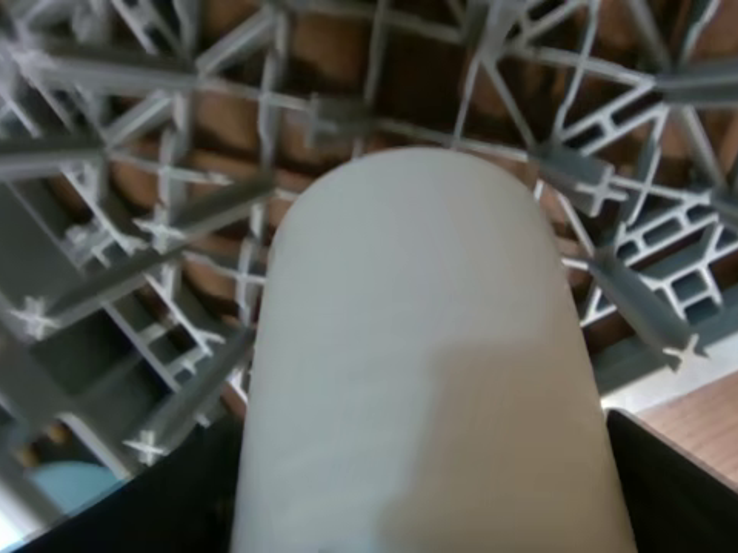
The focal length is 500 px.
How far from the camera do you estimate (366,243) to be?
0.088 m

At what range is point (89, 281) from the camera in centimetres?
18.0

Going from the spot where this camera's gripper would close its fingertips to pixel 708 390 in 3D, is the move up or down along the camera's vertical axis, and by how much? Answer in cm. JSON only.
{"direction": "down", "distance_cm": 2.1}

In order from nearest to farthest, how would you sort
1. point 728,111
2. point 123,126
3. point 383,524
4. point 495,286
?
1. point 383,524
2. point 495,286
3. point 728,111
4. point 123,126

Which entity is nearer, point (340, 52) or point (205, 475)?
point (205, 475)

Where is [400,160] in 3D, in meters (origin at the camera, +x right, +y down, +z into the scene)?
(0.007, -0.024, 0.102)

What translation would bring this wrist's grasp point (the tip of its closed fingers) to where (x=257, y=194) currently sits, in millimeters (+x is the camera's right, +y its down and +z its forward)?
(-50, -65, 98)

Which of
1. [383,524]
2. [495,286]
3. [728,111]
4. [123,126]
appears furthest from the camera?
[123,126]

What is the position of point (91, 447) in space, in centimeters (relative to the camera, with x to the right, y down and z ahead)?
(-11.0, 6.8, 20.8)

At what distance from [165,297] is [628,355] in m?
0.213

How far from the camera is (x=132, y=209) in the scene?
0.241 metres

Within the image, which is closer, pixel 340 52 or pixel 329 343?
pixel 329 343

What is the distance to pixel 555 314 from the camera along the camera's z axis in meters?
0.086

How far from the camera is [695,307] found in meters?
0.207

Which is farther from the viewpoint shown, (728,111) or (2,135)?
(2,135)

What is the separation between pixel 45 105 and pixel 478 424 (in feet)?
0.789

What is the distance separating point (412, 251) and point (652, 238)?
15.7 cm

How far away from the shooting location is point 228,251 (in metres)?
0.237

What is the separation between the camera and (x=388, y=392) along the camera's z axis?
0.071 meters

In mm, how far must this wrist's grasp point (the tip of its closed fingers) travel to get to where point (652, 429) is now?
200

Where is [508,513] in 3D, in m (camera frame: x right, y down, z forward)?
(0.018, 0.030, 0.062)

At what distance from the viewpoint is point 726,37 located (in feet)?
0.570

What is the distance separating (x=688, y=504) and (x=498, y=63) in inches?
6.71

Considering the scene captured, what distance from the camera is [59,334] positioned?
0.220 m

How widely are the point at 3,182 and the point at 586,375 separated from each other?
253mm

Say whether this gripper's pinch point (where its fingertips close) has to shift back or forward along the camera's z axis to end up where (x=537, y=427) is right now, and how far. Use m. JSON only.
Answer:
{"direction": "back", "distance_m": 0.025}
